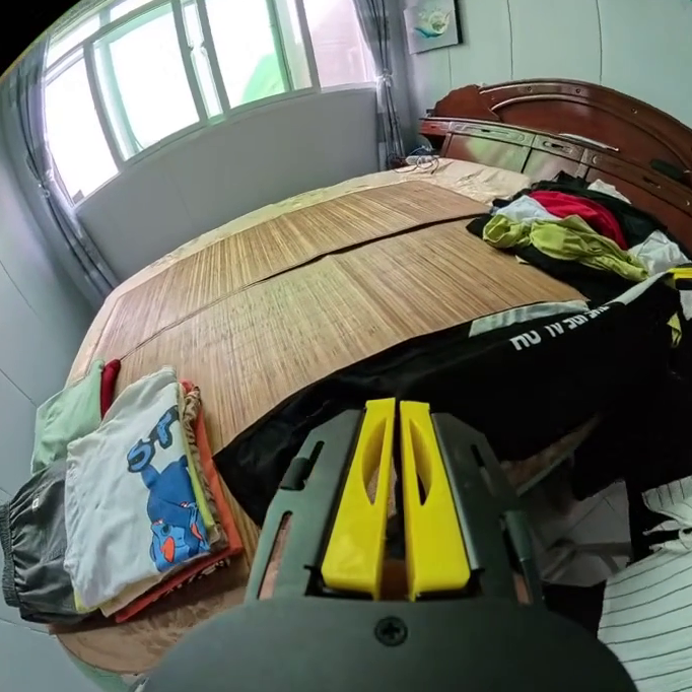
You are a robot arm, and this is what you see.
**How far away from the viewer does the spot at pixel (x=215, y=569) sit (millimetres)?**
Its depth is about 323 millimetres.

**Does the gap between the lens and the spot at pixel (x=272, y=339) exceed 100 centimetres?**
No.

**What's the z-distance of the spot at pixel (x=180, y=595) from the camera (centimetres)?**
Around 27.0 centimetres.

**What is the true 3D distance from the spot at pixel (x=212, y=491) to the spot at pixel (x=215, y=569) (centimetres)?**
They're about 13.3 centimetres apart.

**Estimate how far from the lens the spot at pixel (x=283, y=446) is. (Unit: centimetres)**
Its depth is about 44.5 centimetres.

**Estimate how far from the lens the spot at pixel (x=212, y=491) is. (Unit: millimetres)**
Depth: 423 millimetres.

